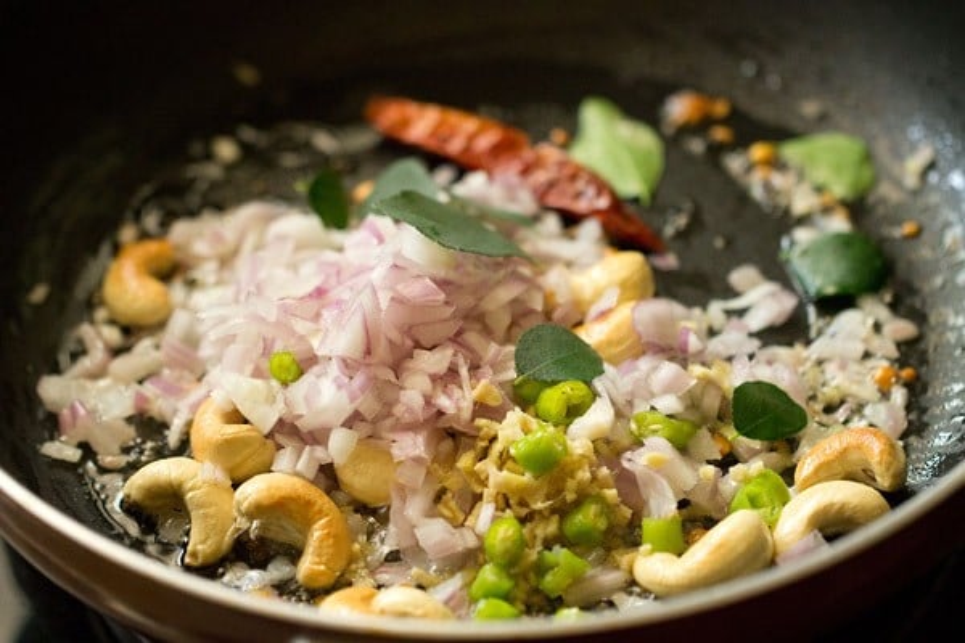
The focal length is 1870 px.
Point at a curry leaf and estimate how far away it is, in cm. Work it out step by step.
Position in the image: (446, 225)
Opposite edges: (381, 200), (525, 256)
Span in pixels = sqrt((525 - 381)**2 + (256 - 200)**2) = 155 px
Actual span ~ 3.1 cm
Depth = focal length * actual span / span in pixels = 1870 * 3.1 / 155 = 37.4 cm
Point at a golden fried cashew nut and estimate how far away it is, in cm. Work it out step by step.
Position in the image: (710, 556)
Opposite edges: (637, 582), (769, 534)
Span in pixels = sqrt((769 - 637)**2 + (582 - 534)**2) = 140 px
Actual span ~ 2.5 cm
Depth = focal length * actual span / span in pixels = 1870 * 2.5 / 140 = 33.4 cm
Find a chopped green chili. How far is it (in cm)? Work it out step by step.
Position in the image: (541, 450)
Opposite edges: (513, 458), (566, 441)
Span in pixels = sqrt((566 - 513)**2 + (458 - 441)**2) = 56 px
Actual span ~ 1.0 cm
Depth = focal length * actual span / span in pixels = 1870 * 1.0 / 56 = 33.4 cm
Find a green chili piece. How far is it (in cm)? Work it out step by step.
Position in the image: (663, 428)
Opposite edges: (631, 421), (693, 433)
Span in pixels = sqrt((693 - 631)**2 + (433 - 421)**2) = 63 px
Actual span ~ 1.2 cm
Depth = focal length * actual span / span in pixels = 1870 * 1.2 / 63 = 35.6 cm
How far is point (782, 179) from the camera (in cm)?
43.7
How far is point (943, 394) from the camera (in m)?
0.385
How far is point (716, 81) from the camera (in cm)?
46.2
